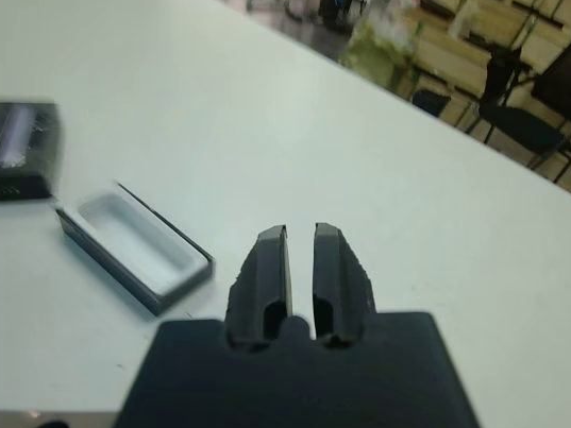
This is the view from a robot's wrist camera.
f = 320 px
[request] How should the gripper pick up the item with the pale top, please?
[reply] Gently, across its narrower width.
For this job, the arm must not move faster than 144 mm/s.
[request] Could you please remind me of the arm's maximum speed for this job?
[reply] The arm's maximum speed is 144 mm/s.
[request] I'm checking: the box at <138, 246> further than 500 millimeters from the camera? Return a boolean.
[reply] False
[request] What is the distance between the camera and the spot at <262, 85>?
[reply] 524 millimeters, roughly.
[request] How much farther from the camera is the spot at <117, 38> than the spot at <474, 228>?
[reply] by 154 millimeters
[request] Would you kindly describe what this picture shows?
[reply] A dark two-fingered gripper reaches over a white surface holding a pale-topped item and a darker object at the left edge, with chairs blurred in the background.
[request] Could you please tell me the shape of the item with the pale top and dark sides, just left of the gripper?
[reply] It is rectangular, with slightly rounded corners.
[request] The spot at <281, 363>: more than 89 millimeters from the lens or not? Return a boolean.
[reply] False
